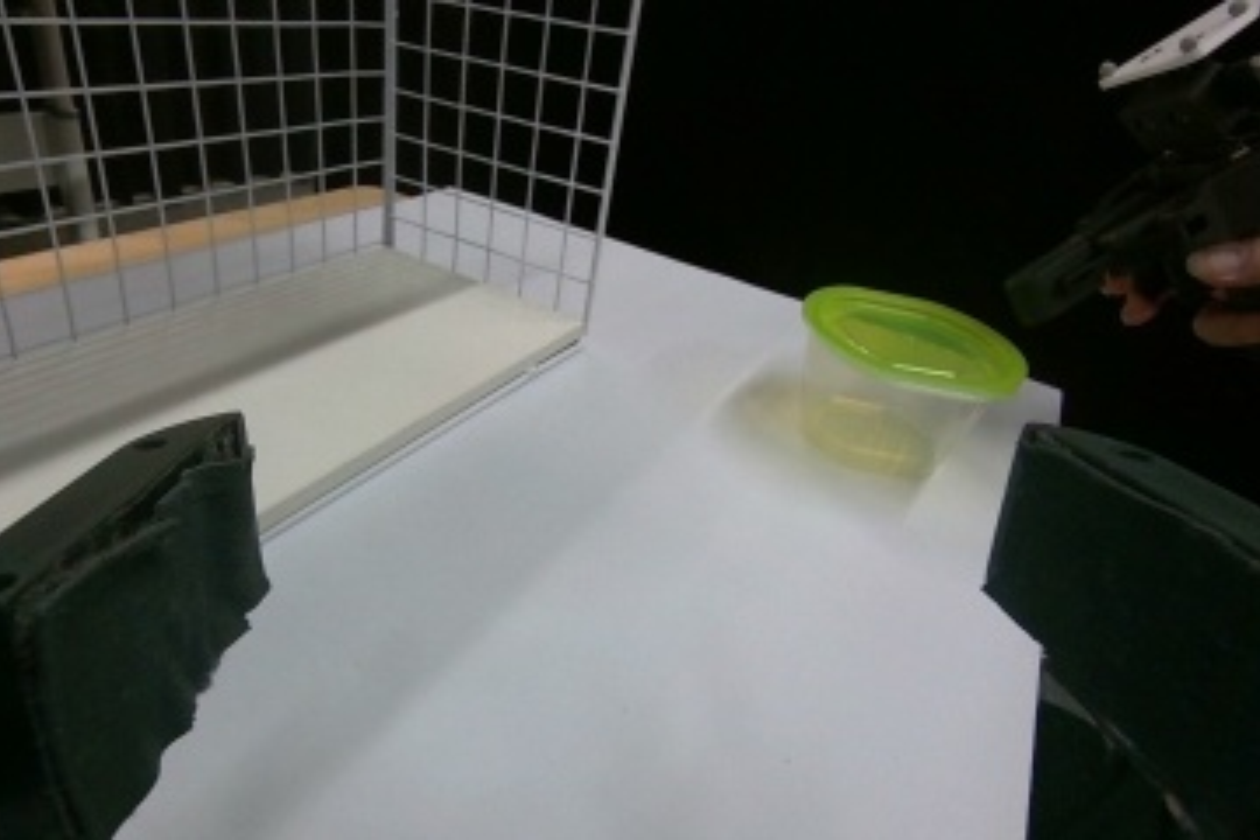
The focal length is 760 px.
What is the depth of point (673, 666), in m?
0.25
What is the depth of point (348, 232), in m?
0.54
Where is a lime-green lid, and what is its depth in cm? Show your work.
Position in the image: (922, 344)
Edges: (806, 315), (1023, 370)
Apparent size = √((1023 - 806)² + (370 - 315)²) = 224 px
Real size ≈ 9.8 cm
Depth = focal length × real size / apparent size = 760 × 9.8 / 224 = 33.3 cm
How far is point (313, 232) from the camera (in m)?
0.54
